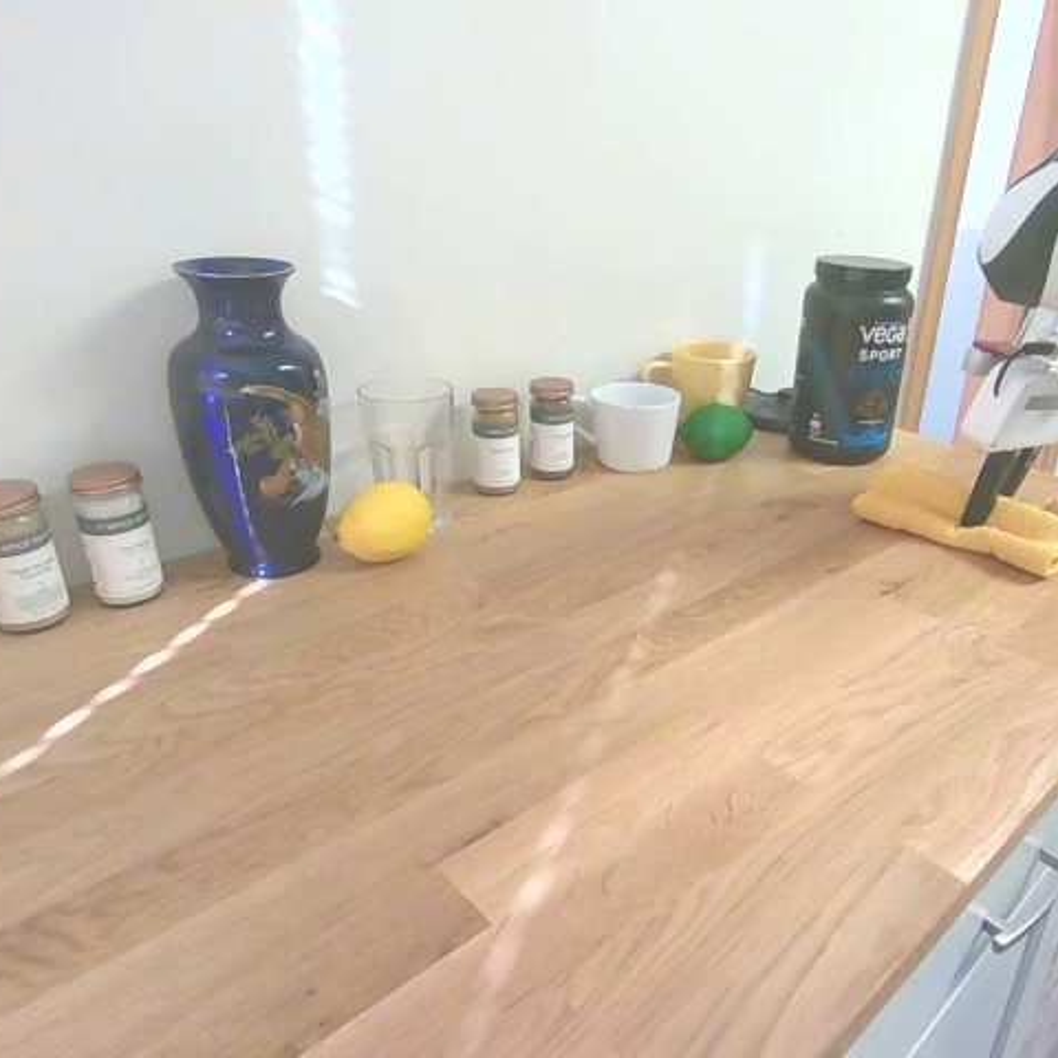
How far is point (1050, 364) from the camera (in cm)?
75.8
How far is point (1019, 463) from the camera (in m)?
0.818
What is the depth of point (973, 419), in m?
0.751
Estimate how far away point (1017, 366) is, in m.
0.728
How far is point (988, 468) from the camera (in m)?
0.826
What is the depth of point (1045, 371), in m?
0.737
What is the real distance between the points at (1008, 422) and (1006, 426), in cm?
0.4
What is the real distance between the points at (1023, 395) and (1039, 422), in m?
0.063
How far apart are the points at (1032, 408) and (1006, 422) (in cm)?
4.0
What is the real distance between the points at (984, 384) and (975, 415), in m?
0.027
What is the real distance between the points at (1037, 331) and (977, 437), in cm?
10.9
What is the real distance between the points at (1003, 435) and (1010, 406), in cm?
2.8
